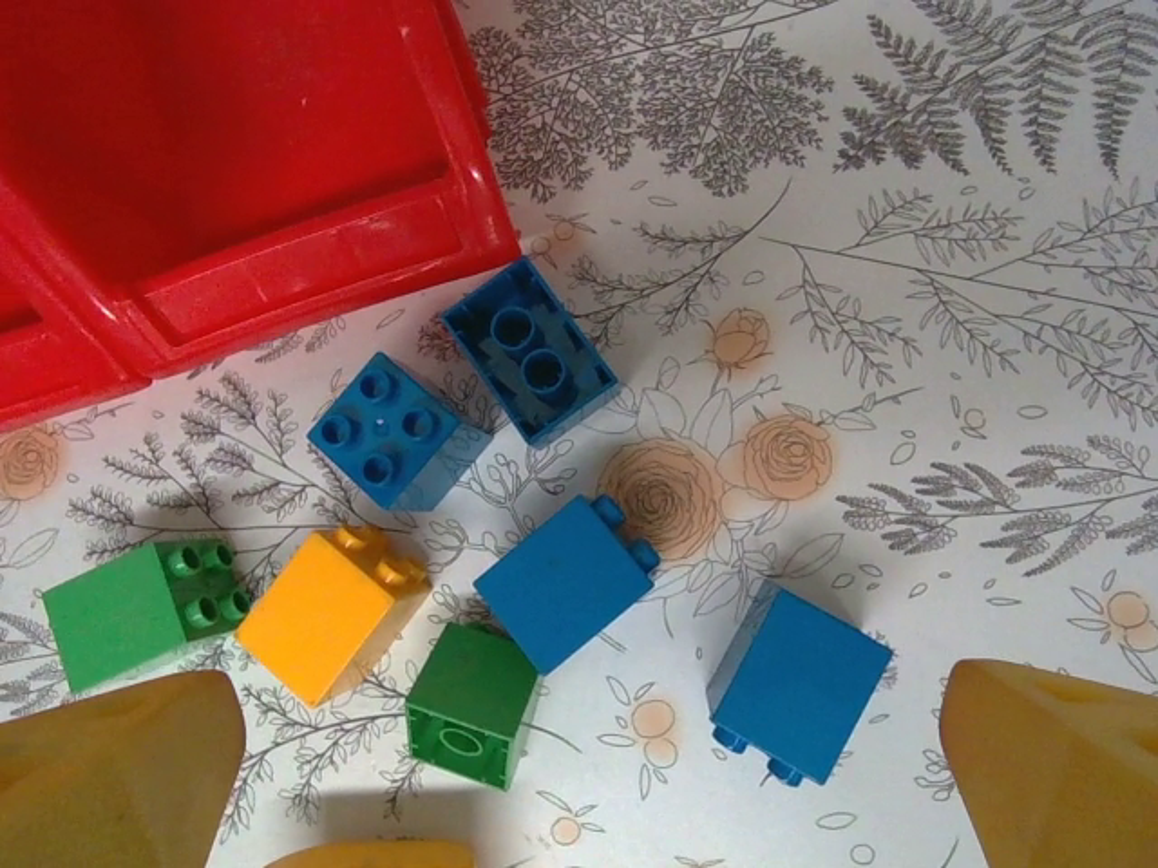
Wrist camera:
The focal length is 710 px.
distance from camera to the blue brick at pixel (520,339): 22 cm
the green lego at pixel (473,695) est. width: 3 cm
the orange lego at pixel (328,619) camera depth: 19 cm
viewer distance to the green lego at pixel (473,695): 19 cm
